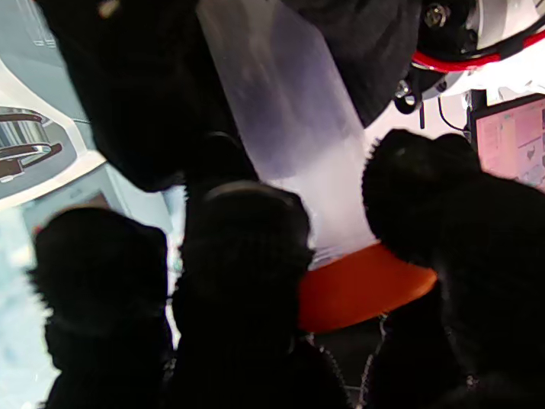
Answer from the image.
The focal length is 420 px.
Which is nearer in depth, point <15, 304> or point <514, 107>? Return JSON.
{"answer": "point <15, 304>"}
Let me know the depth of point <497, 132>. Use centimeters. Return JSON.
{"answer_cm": 84.5}
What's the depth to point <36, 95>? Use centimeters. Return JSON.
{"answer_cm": 83.1}
